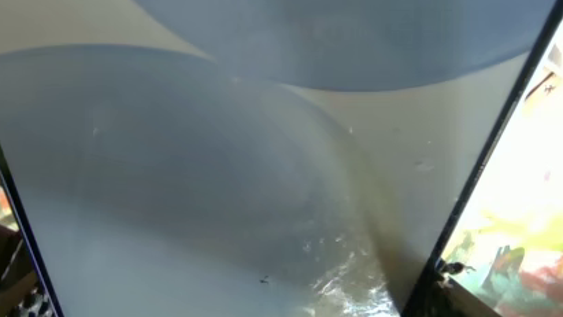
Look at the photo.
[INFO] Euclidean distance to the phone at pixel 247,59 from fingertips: 5.6 cm.
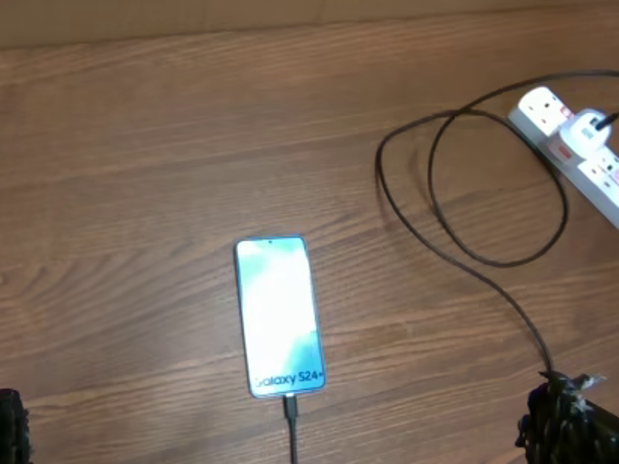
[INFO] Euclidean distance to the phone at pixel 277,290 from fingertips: 40.7 cm.
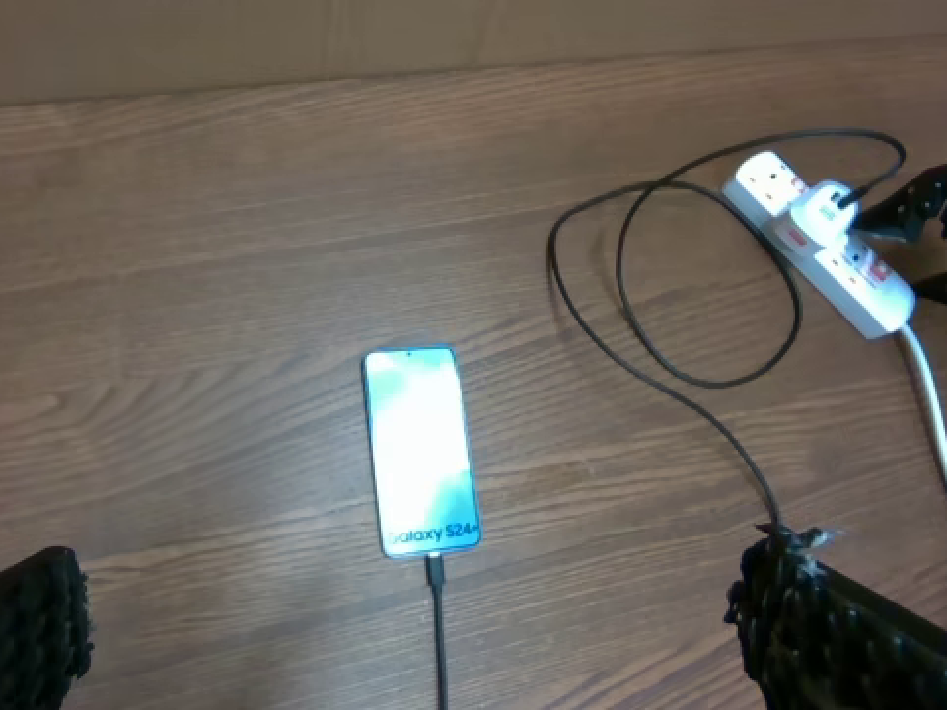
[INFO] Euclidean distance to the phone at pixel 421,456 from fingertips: 40.1 cm.
